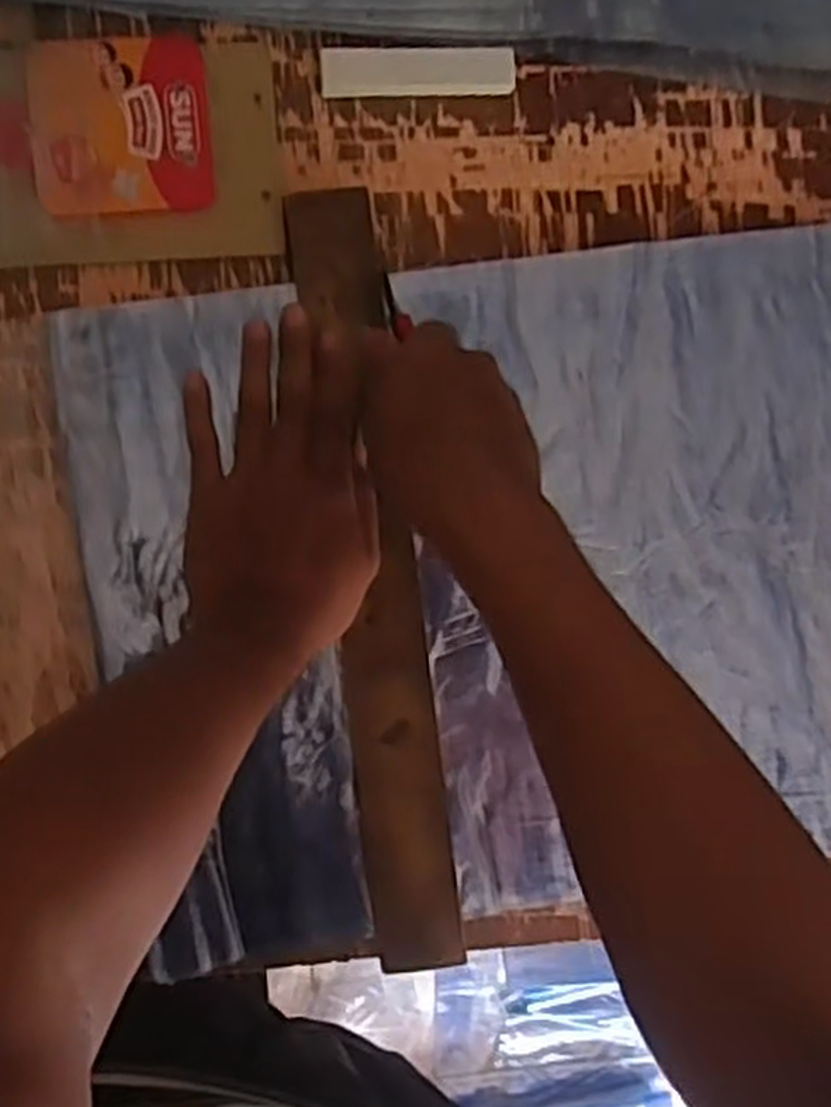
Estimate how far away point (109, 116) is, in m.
0.541
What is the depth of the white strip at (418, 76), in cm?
56.0
